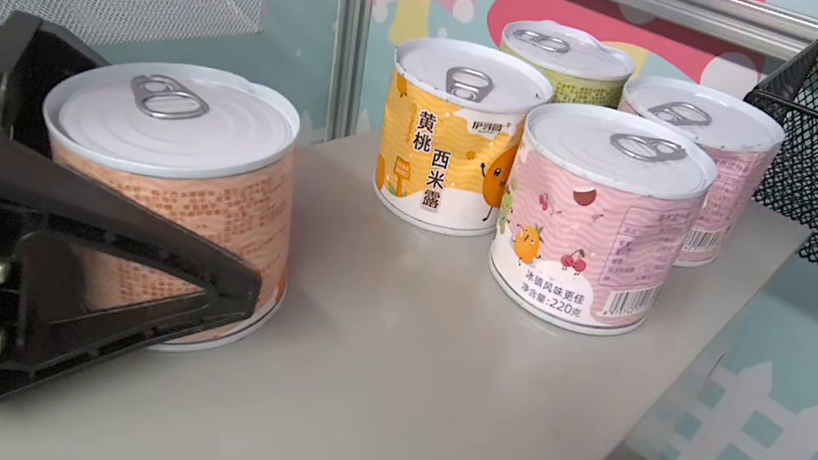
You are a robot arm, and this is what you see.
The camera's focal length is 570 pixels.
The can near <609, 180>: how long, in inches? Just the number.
3.8
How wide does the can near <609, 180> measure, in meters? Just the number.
0.068
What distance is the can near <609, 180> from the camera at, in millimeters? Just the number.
198
